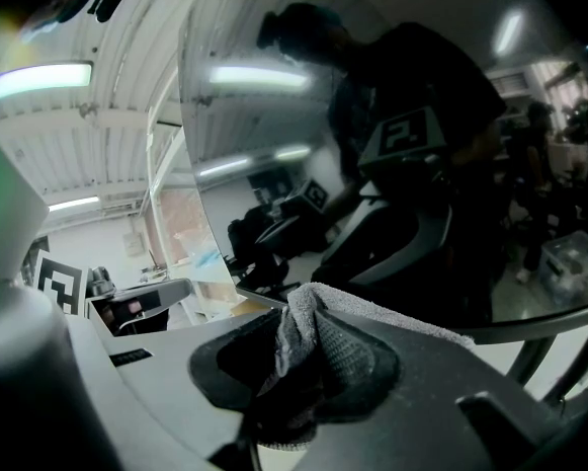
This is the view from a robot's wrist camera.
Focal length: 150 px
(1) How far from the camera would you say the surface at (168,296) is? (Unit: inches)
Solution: 6 inches
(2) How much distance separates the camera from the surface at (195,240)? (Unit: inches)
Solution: 17 inches
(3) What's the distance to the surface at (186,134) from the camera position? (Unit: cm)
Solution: 20 centimetres
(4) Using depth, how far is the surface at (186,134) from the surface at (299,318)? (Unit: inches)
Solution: 12 inches
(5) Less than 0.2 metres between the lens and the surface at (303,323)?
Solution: yep
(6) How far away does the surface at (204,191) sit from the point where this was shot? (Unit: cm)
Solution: 21 centimetres
